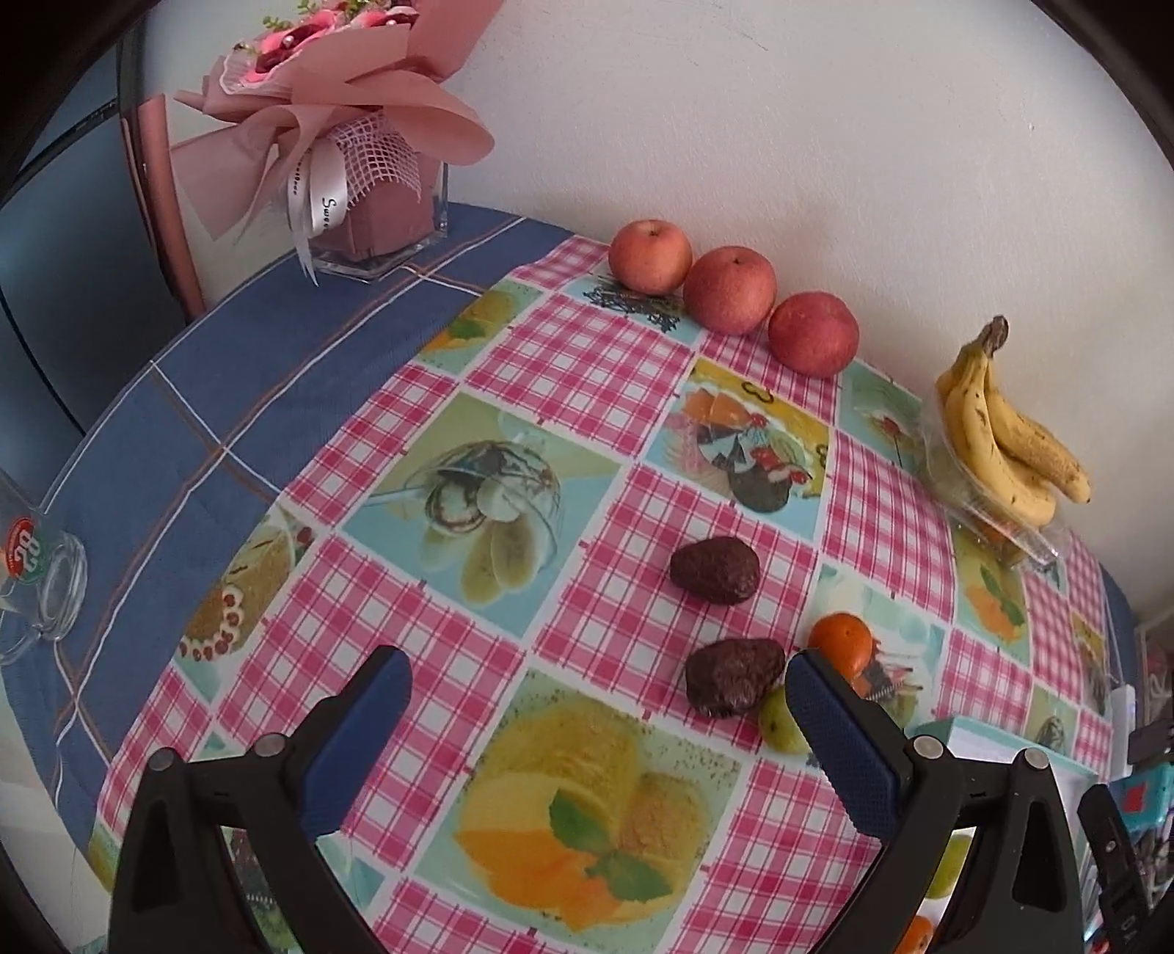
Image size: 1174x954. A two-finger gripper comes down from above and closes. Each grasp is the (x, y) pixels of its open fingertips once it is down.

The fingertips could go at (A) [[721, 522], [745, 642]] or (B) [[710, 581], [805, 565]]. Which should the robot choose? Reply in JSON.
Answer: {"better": "A", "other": "finger_hits_object"}

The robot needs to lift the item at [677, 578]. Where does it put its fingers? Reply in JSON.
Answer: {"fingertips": [[701, 531], [712, 632]]}

